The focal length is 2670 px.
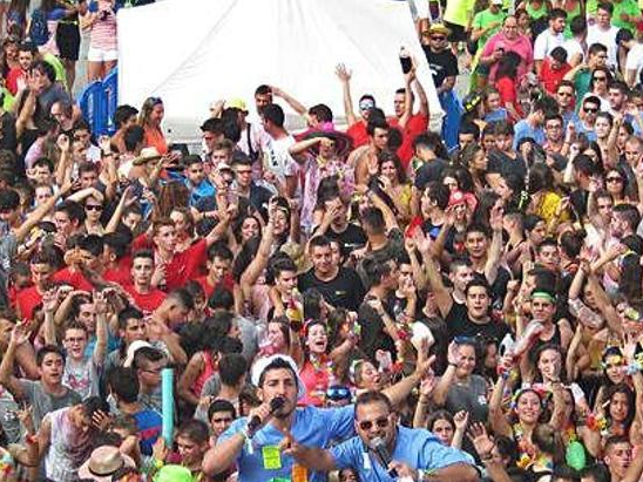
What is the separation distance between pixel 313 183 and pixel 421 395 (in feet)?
14.4

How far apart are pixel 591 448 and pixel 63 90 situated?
24.7 ft

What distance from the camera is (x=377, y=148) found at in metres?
16.9

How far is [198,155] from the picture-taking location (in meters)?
17.1

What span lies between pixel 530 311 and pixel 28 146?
555 centimetres

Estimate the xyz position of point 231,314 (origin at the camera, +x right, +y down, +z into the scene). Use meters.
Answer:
(-0.47, 0.39, 14.01)

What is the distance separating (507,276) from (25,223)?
2829mm

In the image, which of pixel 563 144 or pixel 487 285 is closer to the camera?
pixel 487 285

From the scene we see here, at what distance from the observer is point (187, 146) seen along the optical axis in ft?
60.6

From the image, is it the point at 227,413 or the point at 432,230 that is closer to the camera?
the point at 227,413

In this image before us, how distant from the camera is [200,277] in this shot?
14.9 meters

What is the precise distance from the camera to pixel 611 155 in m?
17.3

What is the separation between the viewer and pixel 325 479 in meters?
11.1

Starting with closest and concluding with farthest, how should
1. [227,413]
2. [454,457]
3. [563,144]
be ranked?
[454,457] < [227,413] < [563,144]

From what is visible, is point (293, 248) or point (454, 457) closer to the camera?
point (454, 457)

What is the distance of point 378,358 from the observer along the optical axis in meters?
13.5

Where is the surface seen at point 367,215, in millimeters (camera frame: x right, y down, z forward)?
(266, -148, 15333)

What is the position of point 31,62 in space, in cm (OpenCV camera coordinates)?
(-211, -129, 1932)

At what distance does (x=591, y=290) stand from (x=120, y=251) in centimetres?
266

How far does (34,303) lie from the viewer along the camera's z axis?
1438 cm

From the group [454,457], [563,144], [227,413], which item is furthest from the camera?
[563,144]

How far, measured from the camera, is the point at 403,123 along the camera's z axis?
17.9 metres

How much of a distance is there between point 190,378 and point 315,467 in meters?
2.87
